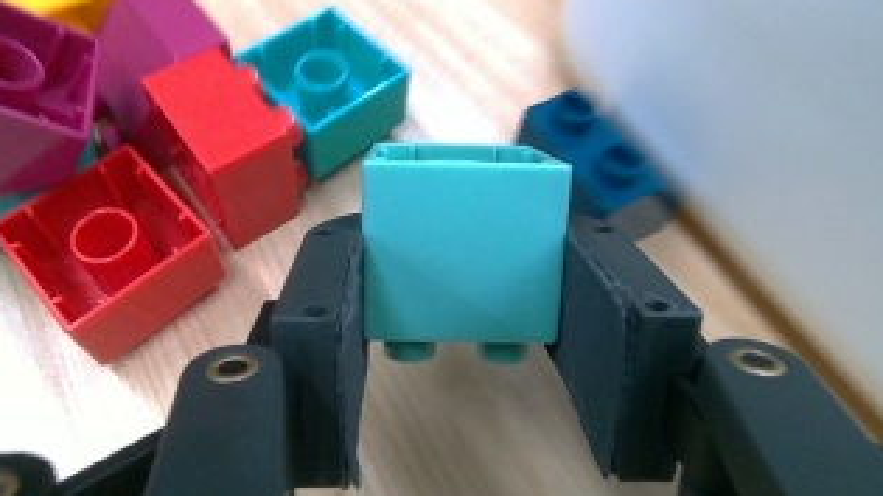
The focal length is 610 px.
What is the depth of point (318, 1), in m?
0.197
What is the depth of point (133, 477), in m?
0.062
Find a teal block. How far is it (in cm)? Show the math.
Position in the image: (463, 203)
Endpoints: (365, 252), (562, 252)
Size in the image = 562 - 365 = 197 px
Real size ~ 2.9 cm
Distance from the camera = focal length * real size / size in the image = 610 * 2.9 / 197 = 9.0 cm
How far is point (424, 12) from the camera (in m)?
0.198
